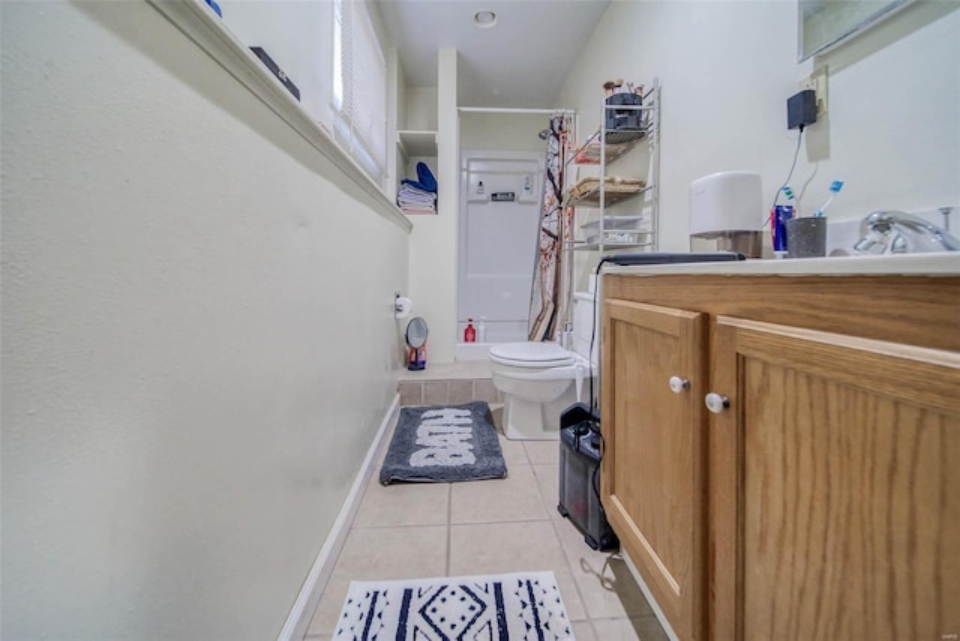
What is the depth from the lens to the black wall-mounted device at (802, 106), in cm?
96.0
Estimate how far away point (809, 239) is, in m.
0.863
